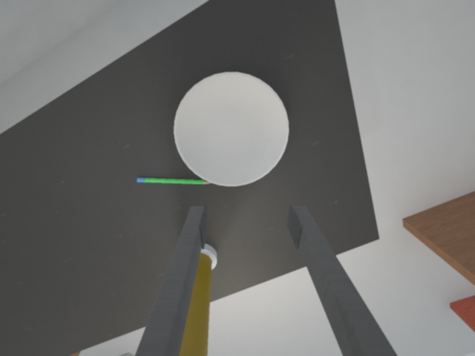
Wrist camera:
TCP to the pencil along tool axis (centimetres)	22.6
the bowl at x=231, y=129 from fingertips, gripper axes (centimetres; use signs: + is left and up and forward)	1.6, 2.0, 23.1
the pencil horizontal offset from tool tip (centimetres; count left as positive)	13.2
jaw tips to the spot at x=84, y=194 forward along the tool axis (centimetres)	22.6
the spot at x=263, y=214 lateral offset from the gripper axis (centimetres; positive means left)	-5.4
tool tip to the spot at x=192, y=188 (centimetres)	27.4
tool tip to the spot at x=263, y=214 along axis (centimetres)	25.0
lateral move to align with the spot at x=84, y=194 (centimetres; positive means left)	30.9
